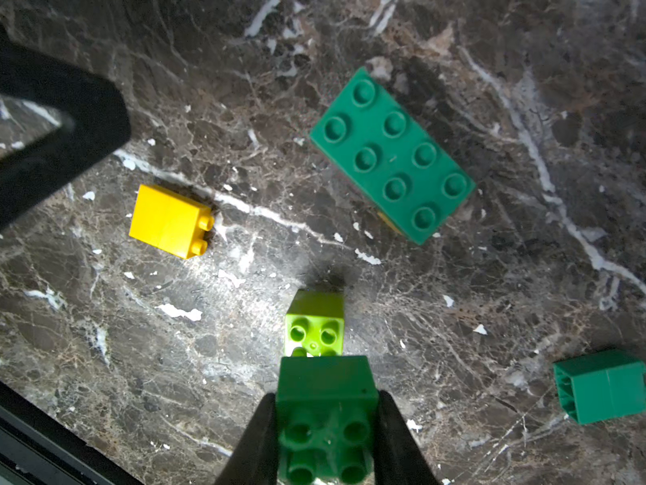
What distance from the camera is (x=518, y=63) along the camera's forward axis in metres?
0.15

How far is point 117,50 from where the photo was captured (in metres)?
0.17

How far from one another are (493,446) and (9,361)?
36.6 cm

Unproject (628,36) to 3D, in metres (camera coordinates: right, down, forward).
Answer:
(0.164, -0.103, 0.149)

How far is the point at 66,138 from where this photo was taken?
0.218 feet

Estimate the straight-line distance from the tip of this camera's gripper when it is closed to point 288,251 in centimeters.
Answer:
10.0

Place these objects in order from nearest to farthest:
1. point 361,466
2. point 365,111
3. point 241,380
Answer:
point 361,466 < point 365,111 < point 241,380

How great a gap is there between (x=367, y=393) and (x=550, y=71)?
0.614 ft

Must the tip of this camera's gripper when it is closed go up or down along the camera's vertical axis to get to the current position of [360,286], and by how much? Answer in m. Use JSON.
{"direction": "up", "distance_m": 0.026}

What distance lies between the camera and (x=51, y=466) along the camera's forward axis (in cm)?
21.8

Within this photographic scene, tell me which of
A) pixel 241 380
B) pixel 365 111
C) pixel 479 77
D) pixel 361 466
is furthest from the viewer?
pixel 241 380

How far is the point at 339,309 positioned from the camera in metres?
0.15

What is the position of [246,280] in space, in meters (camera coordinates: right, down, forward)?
(-0.052, 0.024, 0.183)

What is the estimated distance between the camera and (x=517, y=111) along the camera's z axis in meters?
0.16

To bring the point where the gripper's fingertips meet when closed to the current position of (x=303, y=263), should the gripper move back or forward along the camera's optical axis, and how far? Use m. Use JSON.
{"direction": "forward", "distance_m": 0.085}

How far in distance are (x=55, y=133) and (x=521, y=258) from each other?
0.714ft

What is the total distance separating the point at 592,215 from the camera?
0.16 metres

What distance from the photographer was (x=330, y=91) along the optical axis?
0.16 meters

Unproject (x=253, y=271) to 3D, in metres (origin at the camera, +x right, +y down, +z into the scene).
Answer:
(-0.046, 0.018, 0.182)

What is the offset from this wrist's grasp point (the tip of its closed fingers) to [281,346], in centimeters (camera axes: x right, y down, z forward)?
(-2.9, 1.5, 9.5)

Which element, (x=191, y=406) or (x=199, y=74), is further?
(x=191, y=406)

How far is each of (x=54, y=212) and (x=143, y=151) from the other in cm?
7.7

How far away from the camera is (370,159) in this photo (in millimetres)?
109

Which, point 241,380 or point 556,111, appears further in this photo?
point 241,380

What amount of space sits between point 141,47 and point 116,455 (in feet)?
0.91

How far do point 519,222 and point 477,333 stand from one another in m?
0.07
